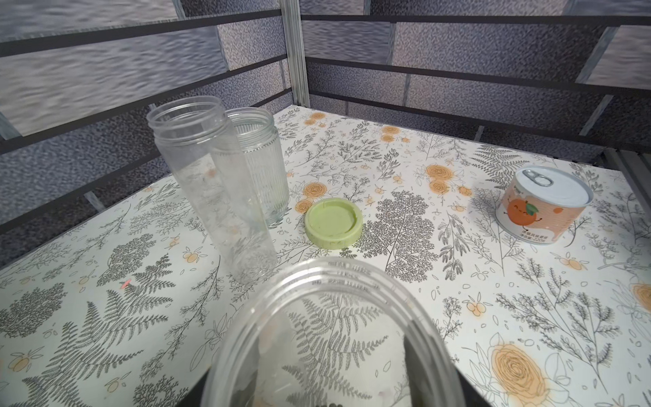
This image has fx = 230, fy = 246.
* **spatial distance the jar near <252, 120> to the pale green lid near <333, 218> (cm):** 15.8
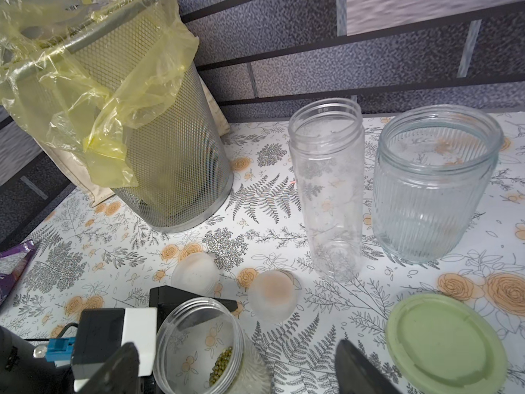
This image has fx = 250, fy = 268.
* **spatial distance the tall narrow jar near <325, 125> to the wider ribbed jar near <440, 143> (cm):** 10.0
